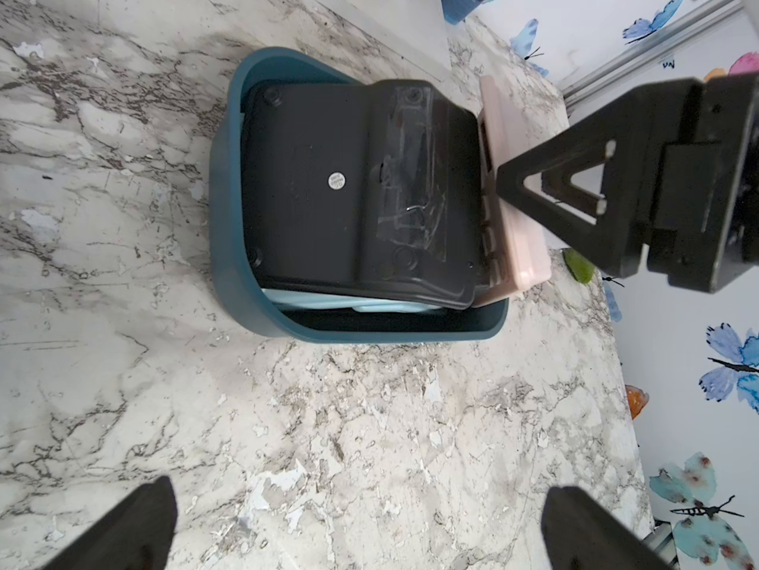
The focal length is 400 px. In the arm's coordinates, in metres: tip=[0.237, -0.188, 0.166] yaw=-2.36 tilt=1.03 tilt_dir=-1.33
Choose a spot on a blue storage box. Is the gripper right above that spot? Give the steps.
Blue storage box: pixel (282, 65)
Spot straight below the gripper: (160, 469)
Offset right in the image ~ 0.015 m
Offset up in the image ~ 0.207 m
Image right, in the arm's axes = (cos(yaw), sin(yaw)) = (cos(-2.36), sin(-2.36)) = (-0.710, -0.704)
Image up, in the arm's axes = (-sin(yaw), cos(yaw)) = (0.704, -0.710)
Move = offset right * image right + offset up * image up = 0.015 * (-0.710, -0.704) + 0.207 * (0.704, -0.710) = (0.135, -0.158) m
Goal = tip + move = (0.237, -0.188) + (0.135, -0.158) = (0.372, -0.346) m
Length of the move = sqrt(0.135**2 + (-0.158)**2) = 0.208 m
Lined up (within 0.02 m)? 0.208 >= 0.02, so no
